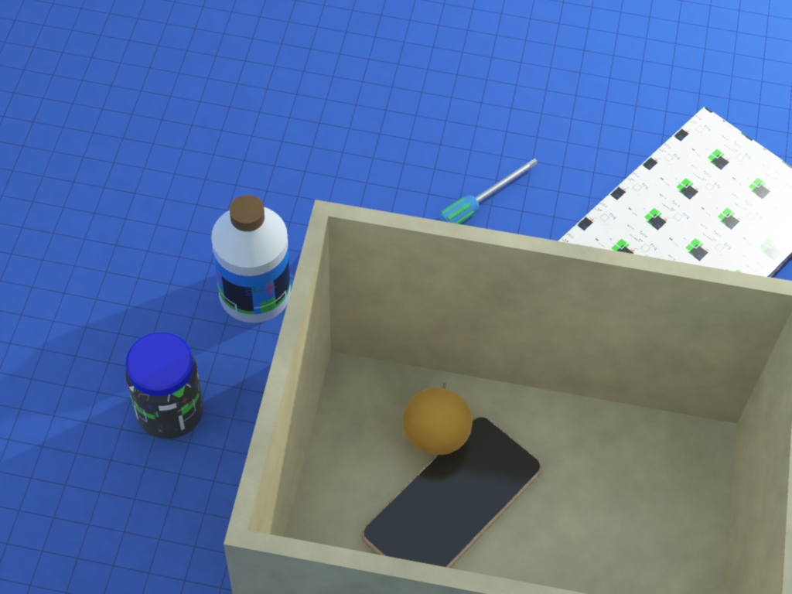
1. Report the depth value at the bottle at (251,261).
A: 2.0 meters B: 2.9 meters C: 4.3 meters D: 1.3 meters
D
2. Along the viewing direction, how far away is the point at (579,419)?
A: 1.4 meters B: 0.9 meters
A
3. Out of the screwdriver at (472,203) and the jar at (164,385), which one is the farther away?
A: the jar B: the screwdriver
B
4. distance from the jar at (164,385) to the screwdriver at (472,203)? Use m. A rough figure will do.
0.4 meters.
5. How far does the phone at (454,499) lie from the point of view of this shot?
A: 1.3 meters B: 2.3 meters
A
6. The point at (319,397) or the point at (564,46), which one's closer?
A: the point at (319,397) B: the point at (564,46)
A
